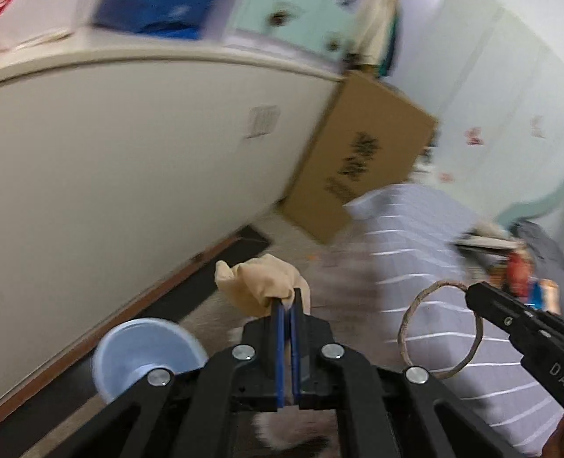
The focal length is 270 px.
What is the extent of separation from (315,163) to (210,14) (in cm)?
84.0

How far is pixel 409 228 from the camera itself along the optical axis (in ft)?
1.058

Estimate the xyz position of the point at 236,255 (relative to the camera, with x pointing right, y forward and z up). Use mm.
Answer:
(-192, 1139, -112)

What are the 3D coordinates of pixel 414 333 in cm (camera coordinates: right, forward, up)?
(11.9, 21.0, -9.4)

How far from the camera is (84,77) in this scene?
25.7cm

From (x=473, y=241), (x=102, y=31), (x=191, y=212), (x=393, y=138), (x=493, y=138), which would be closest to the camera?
(x=473, y=241)

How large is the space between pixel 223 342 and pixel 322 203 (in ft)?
2.628

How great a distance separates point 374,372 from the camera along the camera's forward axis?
0.066m

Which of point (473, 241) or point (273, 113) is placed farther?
point (273, 113)

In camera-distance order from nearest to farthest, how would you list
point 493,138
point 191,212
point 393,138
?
point 191,212, point 393,138, point 493,138

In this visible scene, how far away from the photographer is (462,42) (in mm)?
1110

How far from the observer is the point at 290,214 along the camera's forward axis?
1441 mm

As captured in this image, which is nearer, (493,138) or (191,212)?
(191,212)

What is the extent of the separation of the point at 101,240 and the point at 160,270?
329 millimetres

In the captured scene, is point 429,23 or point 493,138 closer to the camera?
point 429,23

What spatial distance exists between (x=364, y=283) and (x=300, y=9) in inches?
32.62

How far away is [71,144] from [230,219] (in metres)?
0.744

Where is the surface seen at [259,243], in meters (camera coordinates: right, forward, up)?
(-0.105, 1.245, -0.069)

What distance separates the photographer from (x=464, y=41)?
3.607 feet

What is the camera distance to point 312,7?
0.671 metres

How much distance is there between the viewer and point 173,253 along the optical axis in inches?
32.03

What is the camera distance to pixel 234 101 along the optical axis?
599 millimetres

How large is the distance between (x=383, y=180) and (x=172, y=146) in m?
0.911
